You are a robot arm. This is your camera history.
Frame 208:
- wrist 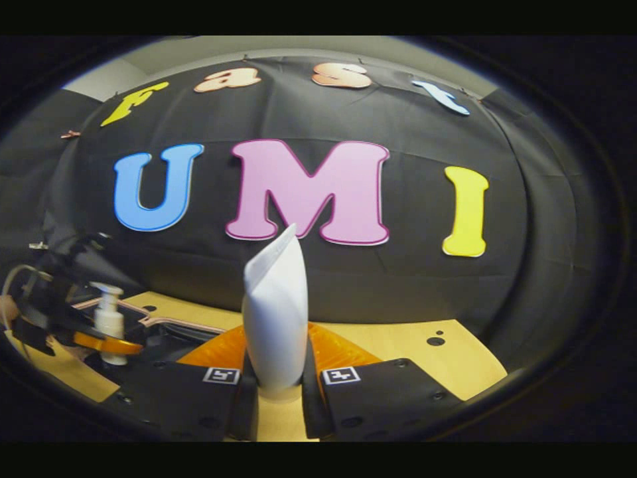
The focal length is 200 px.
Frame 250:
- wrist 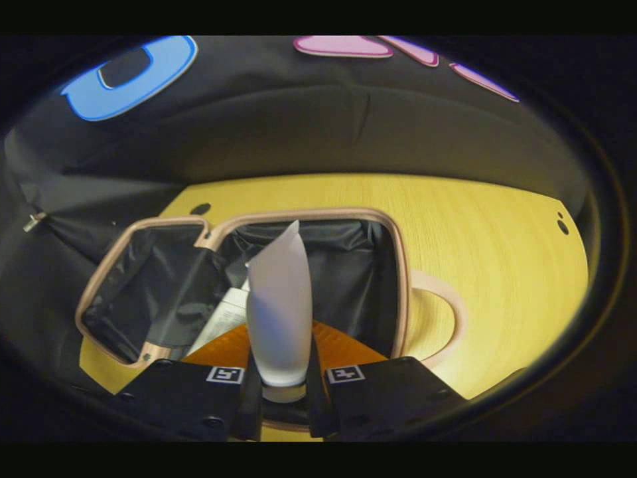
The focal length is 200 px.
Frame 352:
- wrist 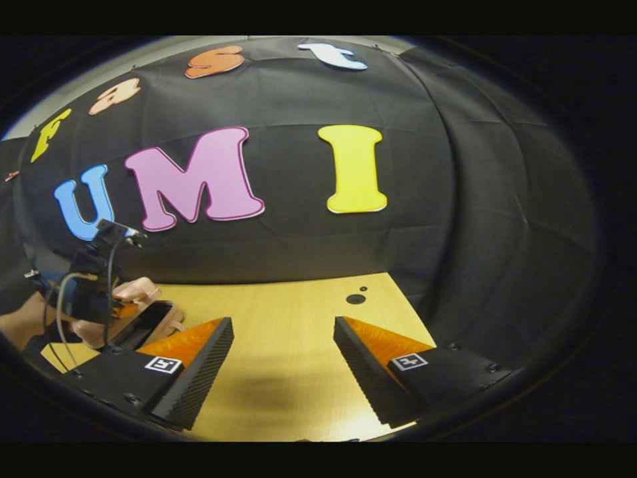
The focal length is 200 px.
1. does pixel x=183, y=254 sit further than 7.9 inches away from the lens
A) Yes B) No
A
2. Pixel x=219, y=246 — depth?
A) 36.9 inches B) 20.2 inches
B
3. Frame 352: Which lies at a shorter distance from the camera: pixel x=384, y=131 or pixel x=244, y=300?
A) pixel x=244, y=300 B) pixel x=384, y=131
B
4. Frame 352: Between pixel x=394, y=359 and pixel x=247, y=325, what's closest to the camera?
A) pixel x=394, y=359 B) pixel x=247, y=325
A
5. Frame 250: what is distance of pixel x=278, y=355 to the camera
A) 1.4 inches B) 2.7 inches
B
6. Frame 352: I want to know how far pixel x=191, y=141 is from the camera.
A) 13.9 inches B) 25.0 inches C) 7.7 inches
A
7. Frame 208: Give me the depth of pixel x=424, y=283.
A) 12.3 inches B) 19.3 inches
B
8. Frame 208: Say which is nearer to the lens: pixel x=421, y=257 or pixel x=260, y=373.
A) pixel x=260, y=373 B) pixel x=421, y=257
A
